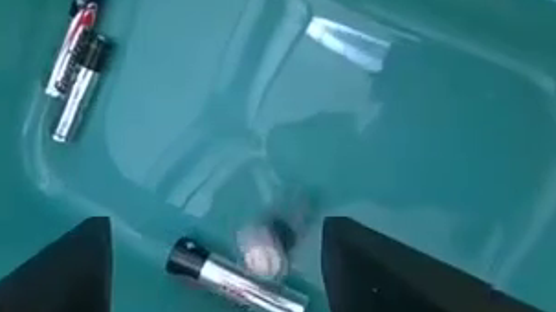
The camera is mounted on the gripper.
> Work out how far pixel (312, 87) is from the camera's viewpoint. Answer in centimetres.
20.4 centimetres.
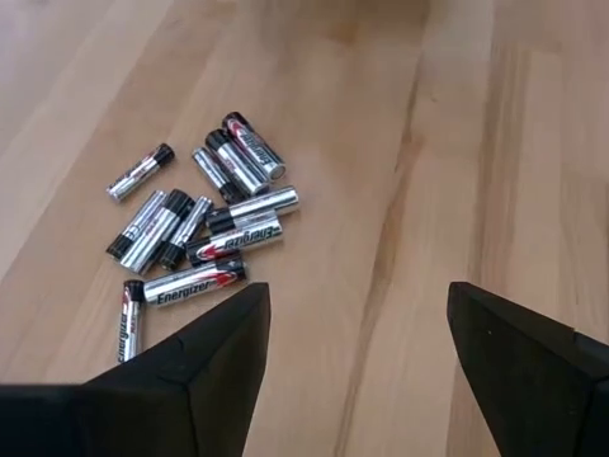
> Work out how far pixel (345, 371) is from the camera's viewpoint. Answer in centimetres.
19.3 centimetres.
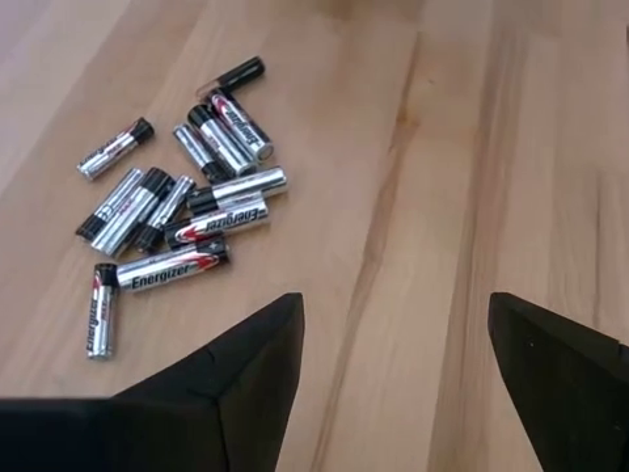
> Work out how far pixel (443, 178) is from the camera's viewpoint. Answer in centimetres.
23.3 centimetres.
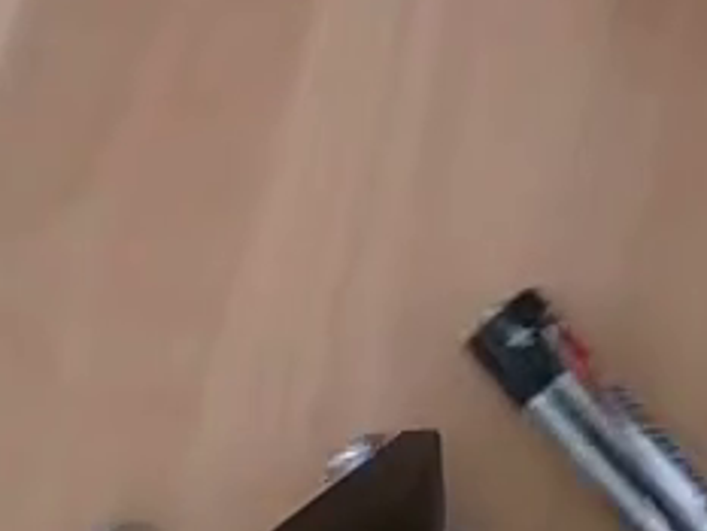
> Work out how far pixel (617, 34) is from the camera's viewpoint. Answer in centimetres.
15.6 centimetres.
